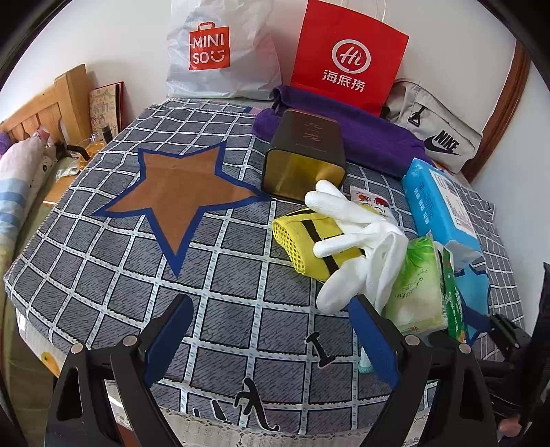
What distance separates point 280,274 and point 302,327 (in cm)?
4.7

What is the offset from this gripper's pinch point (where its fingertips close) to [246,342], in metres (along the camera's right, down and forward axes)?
(-0.018, 0.041, 0.011)

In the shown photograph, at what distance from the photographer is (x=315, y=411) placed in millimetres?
115

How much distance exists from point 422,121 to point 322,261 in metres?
0.50

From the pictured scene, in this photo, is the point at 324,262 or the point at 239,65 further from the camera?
the point at 239,65

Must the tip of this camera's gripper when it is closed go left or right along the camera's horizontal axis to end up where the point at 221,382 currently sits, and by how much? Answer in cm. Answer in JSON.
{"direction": "left", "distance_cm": 3.5}

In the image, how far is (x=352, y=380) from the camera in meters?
0.13

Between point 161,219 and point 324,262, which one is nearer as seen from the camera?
point 324,262

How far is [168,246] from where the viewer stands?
0.17m

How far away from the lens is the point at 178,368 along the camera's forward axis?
0.393 ft

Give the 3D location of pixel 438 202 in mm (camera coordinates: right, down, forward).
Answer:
(210, -46, 202)

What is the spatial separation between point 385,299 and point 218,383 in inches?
5.24

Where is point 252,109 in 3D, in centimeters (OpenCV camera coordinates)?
(-3.8, -25.1, 35.3)

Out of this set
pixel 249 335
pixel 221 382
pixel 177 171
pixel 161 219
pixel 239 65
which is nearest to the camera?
pixel 221 382

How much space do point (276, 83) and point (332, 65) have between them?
0.13m

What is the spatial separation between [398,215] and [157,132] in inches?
14.95

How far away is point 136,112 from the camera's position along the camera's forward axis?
528 millimetres

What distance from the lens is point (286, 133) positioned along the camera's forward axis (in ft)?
0.65

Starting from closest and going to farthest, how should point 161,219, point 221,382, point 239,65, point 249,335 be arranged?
point 221,382, point 249,335, point 161,219, point 239,65

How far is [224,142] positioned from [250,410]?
30.8 cm

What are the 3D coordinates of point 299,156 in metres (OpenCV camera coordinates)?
(0.025, -0.075, 0.182)

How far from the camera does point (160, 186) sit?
20.8 centimetres

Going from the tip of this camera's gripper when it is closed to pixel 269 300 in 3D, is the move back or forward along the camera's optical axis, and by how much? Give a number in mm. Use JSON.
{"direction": "forward", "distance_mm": 32}

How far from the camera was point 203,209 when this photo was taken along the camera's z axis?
0.656 feet

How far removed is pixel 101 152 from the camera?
0.724ft

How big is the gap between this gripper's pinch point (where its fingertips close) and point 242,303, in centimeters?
3.8

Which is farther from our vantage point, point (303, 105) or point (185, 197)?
point (303, 105)
